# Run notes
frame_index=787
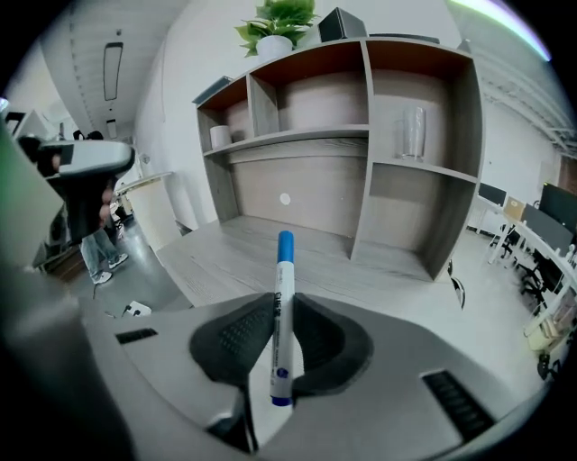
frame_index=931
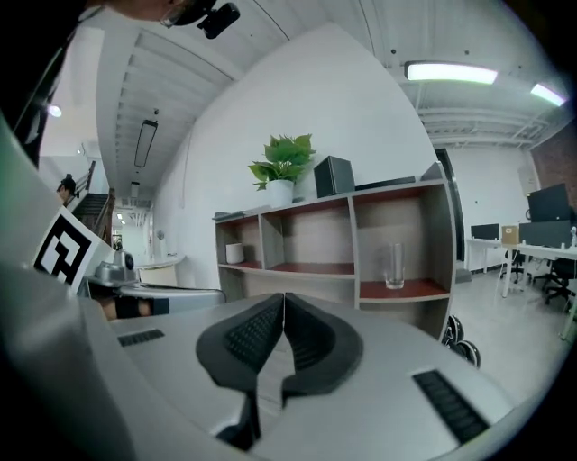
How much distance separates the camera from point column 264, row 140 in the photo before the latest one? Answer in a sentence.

In camera coordinates, point column 264, row 140 in the photo before the latest one has a depth of 0.342 metres.

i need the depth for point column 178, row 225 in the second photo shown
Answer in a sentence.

From the lens, point column 178, row 225 in the second photo shown is about 1.402 metres away.

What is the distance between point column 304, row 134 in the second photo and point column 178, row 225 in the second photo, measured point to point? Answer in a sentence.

The straight-line distance between point column 304, row 134 in the second photo and point column 178, row 225 in the second photo is 1.679 metres.

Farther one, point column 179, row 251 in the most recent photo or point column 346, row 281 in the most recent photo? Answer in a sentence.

For point column 179, row 251 in the most recent photo versus point column 346, row 281 in the most recent photo, the deeper object is point column 179, row 251 in the most recent photo.

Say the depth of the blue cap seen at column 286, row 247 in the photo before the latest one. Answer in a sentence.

The distance from the camera to the blue cap seen at column 286, row 247 in the photo before the latest one is 0.129 metres.

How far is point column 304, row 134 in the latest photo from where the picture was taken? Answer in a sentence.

The picture puts point column 304, row 134 in the latest photo at a depth of 0.532 metres.

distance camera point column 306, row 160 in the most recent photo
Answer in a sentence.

Measured from the camera, point column 306, row 160 in the most recent photo is 0.416 metres away.

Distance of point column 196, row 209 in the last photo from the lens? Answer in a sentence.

The distance from the camera to point column 196, row 209 in the last photo is 1.101 metres.

